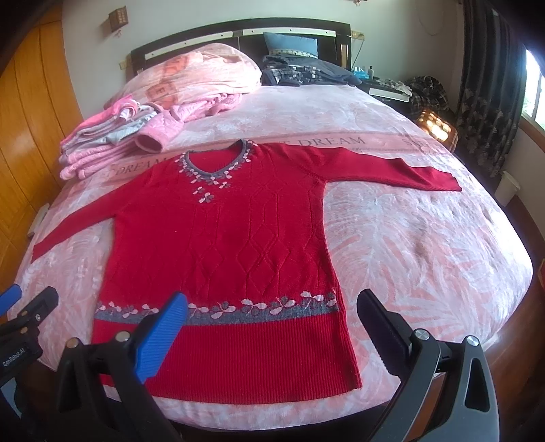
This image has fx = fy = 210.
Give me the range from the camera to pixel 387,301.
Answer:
10.0 in
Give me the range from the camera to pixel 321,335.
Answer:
9.2 in
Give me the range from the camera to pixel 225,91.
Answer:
34.0 in
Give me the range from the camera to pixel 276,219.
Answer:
14.3 in
